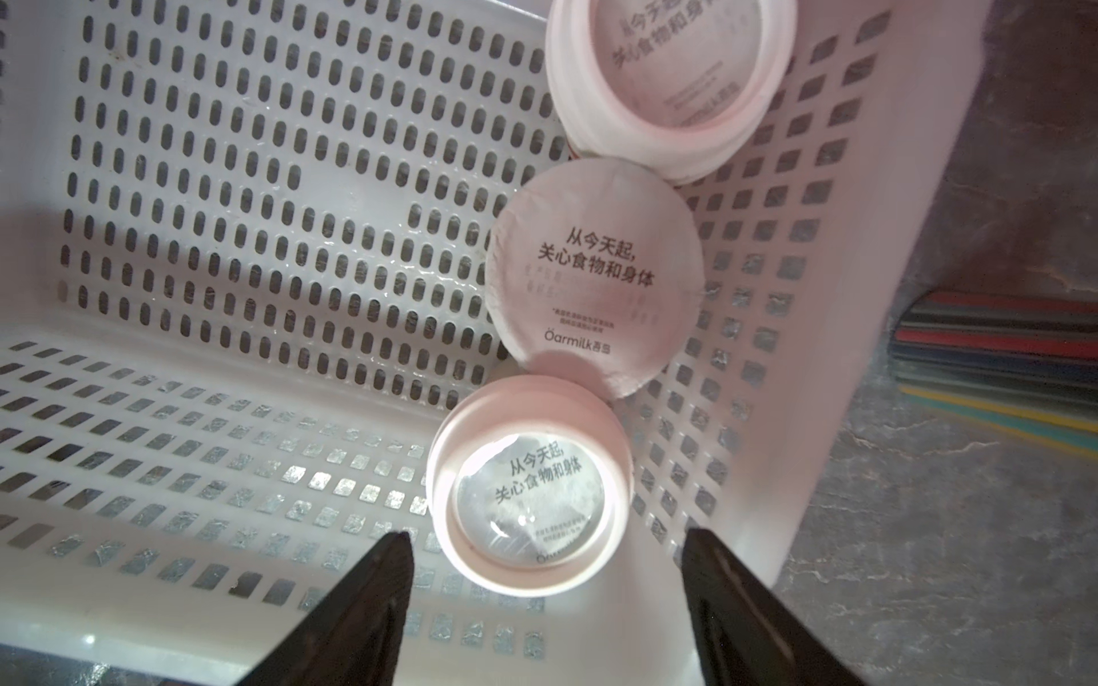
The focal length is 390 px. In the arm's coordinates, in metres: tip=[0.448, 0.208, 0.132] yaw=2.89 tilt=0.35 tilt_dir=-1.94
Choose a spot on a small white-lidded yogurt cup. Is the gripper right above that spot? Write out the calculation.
Small white-lidded yogurt cup: at (528, 461)
Where the gripper would land: (539, 470)
Offset right in the picture ≈ -0.004 m
Offset up in the picture ≈ 0.003 m
Picture right, in the arm's axes = (cos(yaw), sin(yaw)) = (cos(2.89), sin(2.89)) = (-0.969, 0.249)
Picture up, in the arm's axes = (-sin(yaw), cos(yaw)) = (-0.249, -0.969)
Move = offset right × picture right + offset up × picture up = -0.004 × (-0.969, 0.249) + 0.003 × (-0.249, -0.969) = (0.003, -0.004) m
New position = tip + move = (0.448, 0.208) + (0.003, -0.004) = (0.451, 0.204) m
Distance to move = √(0.003² + (-0.004)²) = 0.005 m
Lined up (within 0.02 m)? 0.005 < 0.02, so yes
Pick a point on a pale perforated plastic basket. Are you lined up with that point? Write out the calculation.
Pale perforated plastic basket: at (265, 165)
Where the gripper would land: (539, 470)
Offset right in the picture ≈ -0.126 m
Offset up in the picture ≈ 0.113 m
Picture right, in the arm's axes = (cos(yaw), sin(yaw)) = (cos(2.89), sin(2.89)) = (-0.969, 0.249)
Picture up, in the arm's axes = (-sin(yaw), cos(yaw)) = (-0.249, -0.969)
Move = offset right × picture right + offset up × picture up = -0.126 × (-0.969, 0.249) + 0.113 × (-0.249, -0.969) = (0.094, -0.141) m
New position = tip + move = (0.448, 0.208) + (0.094, -0.141) = (0.542, 0.067) m
Distance to move = √(0.094² + (-0.141)²) = 0.169 m
Lined up (within 0.02 m)? 0.169 ≥ 0.02, so no
